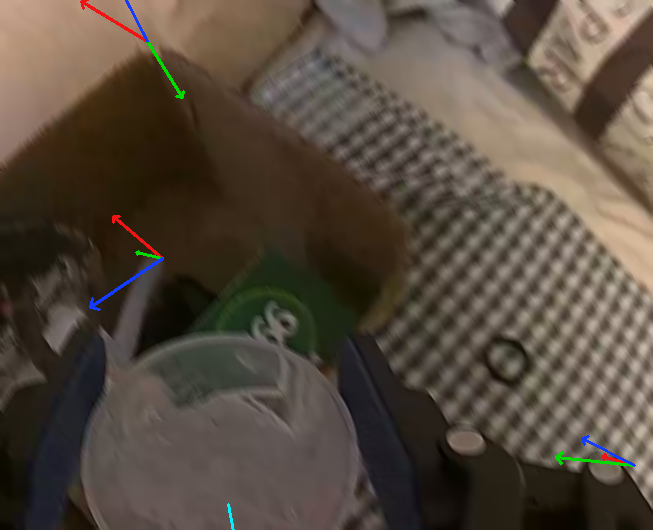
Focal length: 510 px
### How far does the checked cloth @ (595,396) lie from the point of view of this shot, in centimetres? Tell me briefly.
Approximately 36.7 centimetres.

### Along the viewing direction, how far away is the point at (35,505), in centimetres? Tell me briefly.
The camera is 6.2 centimetres from the point at (35,505).

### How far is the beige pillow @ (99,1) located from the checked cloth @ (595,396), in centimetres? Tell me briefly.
I'd say 56.3 centimetres.

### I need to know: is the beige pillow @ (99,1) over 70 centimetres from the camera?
No.

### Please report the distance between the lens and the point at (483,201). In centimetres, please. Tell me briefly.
Around 43.8 centimetres.

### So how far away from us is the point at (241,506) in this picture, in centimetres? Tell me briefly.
Looks like 10.3 centimetres.

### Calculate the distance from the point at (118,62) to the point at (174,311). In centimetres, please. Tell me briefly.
About 23.0 centimetres apart.

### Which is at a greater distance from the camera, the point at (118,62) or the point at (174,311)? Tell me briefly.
The point at (118,62) is further away.

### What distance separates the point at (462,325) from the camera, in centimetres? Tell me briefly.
39.5 centimetres or so.

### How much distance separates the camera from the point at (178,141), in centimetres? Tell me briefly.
Roughly 37.9 centimetres from the viewpoint.

